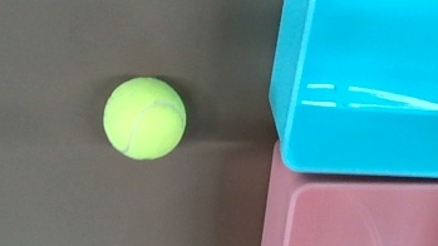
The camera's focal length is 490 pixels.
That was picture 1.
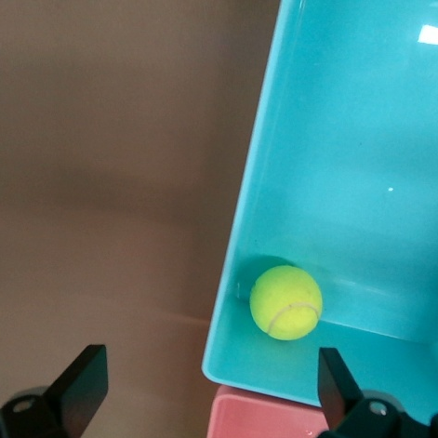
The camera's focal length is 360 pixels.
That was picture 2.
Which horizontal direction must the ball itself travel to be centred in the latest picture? left
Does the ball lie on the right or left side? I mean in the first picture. left
